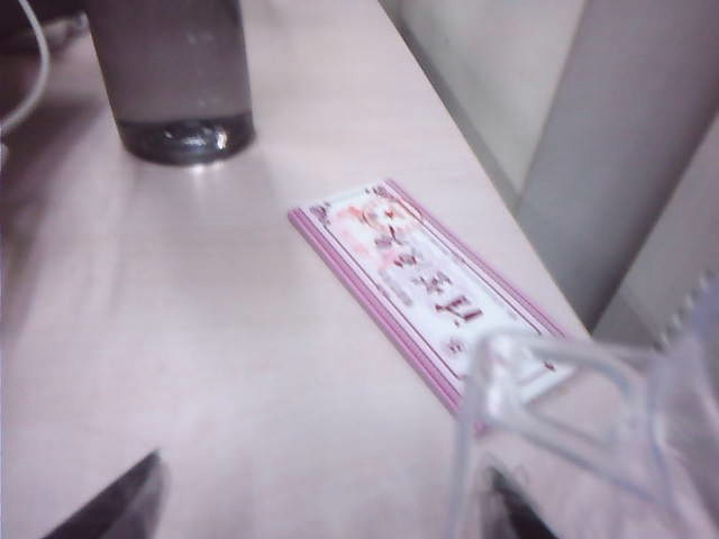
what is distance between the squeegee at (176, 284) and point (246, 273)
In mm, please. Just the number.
not visible
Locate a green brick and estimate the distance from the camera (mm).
not in view
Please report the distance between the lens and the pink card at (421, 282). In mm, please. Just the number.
214
